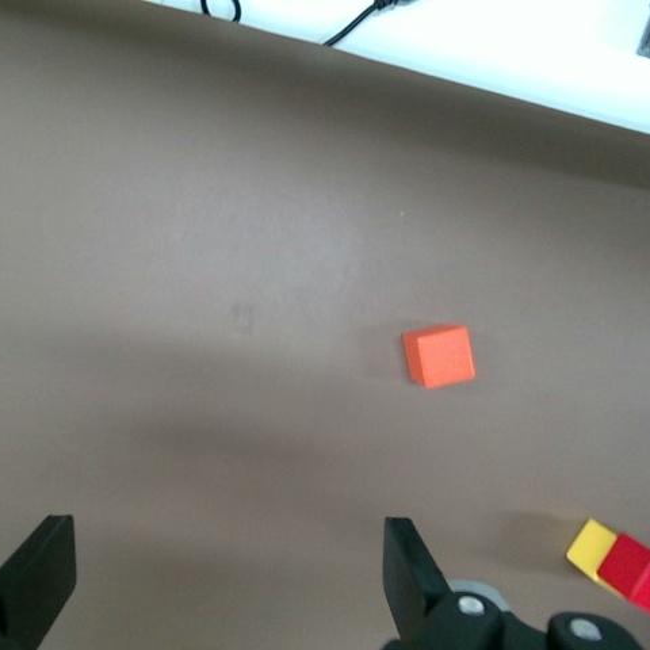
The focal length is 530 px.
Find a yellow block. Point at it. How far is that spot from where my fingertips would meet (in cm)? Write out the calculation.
Where the fingertips would meet: at (231, 529), depth ≈ 16.4 cm
Yellow block: at (592, 545), depth ≈ 54.5 cm
Ahead = object depth - fingertip depth = 54.5 - 16.4 = 38.1 cm
Right of the fingertips ≈ 35.5 cm
Down from the fingertips ≈ 16.2 cm
Total distance = √(ahead² + right² + down²) = √(38.1² + 35.5² + 16.2²) = 54.5 cm
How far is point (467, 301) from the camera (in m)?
0.54
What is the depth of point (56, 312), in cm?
52.2
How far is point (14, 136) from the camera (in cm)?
50.6
